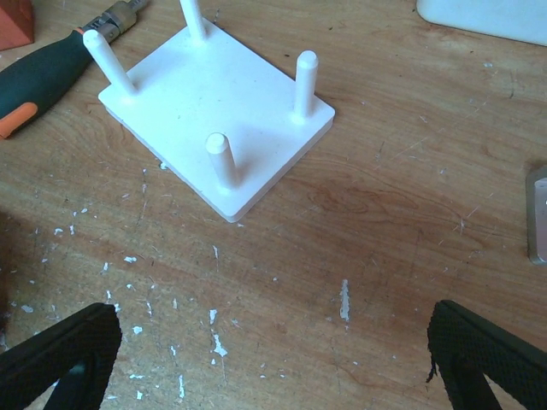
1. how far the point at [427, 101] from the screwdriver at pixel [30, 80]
About 12.8 inches.
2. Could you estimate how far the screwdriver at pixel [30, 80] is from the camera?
About 10.3 inches.
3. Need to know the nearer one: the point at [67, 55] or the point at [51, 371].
The point at [51, 371].
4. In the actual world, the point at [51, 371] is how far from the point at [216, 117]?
About 8.7 inches.
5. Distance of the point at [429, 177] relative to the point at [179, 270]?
About 7.9 inches.
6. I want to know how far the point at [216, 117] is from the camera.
About 10.3 inches.
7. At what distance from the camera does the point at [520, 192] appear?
About 9.8 inches.
